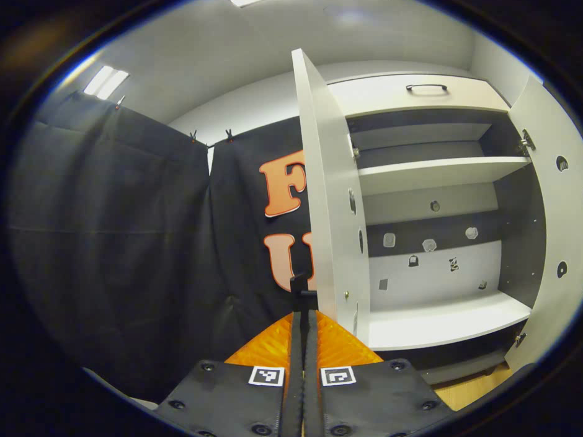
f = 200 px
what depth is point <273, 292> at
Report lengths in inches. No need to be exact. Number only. 34
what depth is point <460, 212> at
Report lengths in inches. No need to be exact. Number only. 18
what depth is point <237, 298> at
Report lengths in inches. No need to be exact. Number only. 32
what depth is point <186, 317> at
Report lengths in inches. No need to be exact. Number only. 23
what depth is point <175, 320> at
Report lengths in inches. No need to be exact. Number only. 21
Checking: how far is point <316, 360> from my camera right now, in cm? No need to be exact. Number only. 7
